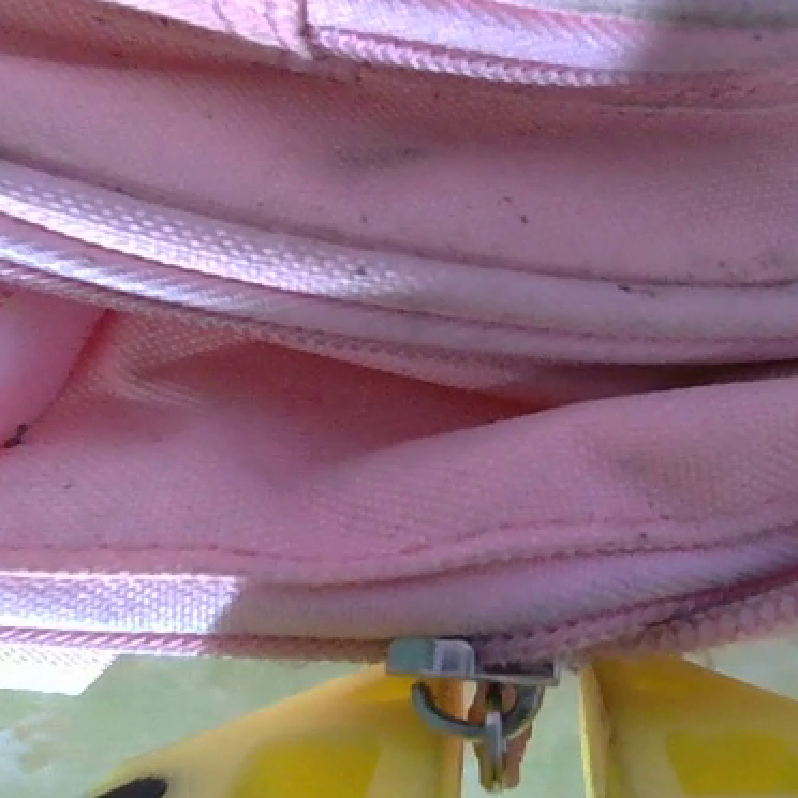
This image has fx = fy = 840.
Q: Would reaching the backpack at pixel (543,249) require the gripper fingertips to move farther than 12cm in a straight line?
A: nope
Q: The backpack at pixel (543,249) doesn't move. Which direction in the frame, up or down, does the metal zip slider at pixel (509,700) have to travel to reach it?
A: up
